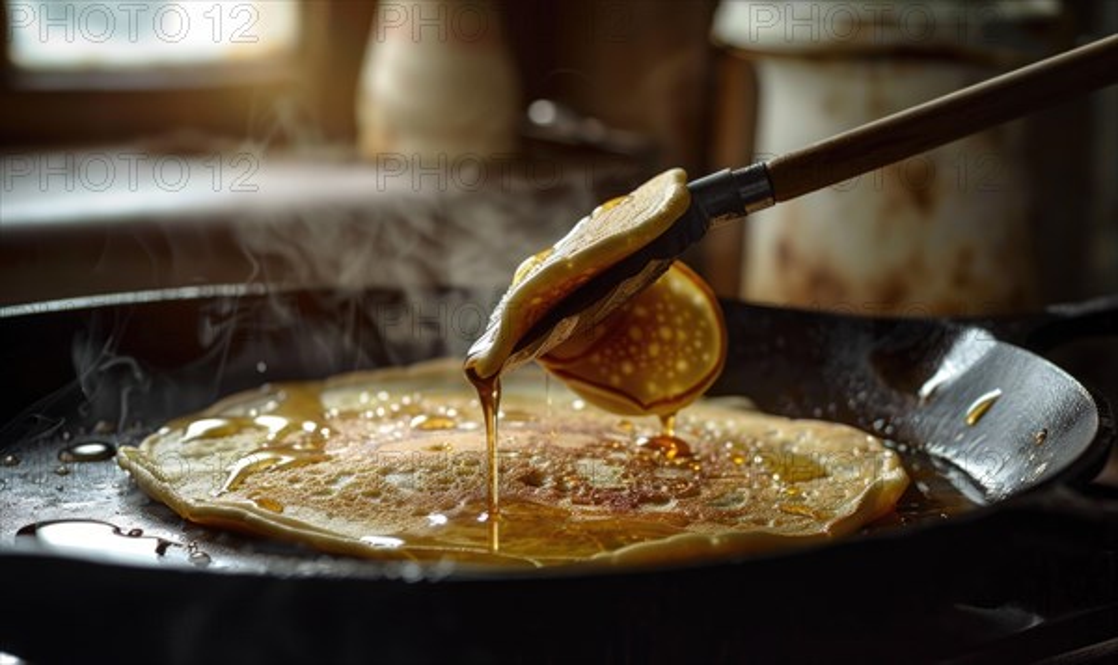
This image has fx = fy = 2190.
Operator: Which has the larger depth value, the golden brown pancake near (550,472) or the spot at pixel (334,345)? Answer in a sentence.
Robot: It's the spot at pixel (334,345).
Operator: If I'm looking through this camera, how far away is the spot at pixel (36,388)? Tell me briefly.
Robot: Looks like 23.5 inches.
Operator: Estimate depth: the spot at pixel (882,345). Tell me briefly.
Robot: About 24.4 inches.
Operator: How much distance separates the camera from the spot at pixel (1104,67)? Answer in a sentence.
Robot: I'd estimate 19.9 inches.
